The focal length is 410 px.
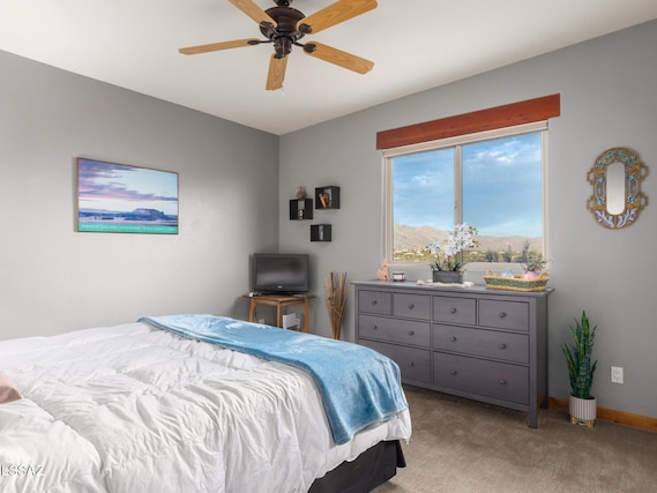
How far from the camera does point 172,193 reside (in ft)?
13.3

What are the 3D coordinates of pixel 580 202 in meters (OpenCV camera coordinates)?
(1.84, -0.32, 3.09)

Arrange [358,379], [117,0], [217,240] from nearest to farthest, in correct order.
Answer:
[358,379] → [117,0] → [217,240]

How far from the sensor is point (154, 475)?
115cm

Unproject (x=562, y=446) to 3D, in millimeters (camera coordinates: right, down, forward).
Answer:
(1433, 1224, 2575)

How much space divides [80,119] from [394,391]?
329cm

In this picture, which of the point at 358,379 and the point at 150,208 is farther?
the point at 150,208

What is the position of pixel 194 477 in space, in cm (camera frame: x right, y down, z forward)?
(-41, 70, 123)

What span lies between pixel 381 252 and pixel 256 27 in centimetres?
235

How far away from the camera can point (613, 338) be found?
9.68ft

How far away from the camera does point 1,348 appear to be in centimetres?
206

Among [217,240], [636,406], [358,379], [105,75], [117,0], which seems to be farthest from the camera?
[217,240]

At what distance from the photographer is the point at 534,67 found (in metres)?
3.29

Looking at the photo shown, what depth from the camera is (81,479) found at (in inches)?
40.6

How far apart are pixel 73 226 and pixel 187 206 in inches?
43.5

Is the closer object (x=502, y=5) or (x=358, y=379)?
(x=358, y=379)

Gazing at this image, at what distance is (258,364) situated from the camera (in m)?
1.85

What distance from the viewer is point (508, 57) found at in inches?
128

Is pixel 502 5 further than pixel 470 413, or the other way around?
pixel 470 413

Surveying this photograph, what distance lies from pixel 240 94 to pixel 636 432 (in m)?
4.06

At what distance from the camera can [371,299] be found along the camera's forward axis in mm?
3623

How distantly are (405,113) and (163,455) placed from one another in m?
3.65

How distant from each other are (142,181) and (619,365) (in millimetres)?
4125
